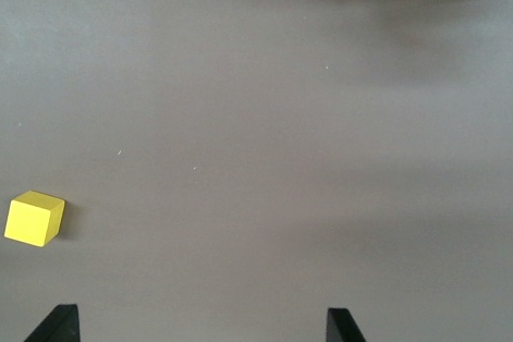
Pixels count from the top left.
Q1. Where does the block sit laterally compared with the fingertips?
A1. left 0.229 meters

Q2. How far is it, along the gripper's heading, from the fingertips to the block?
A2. 0.344 meters

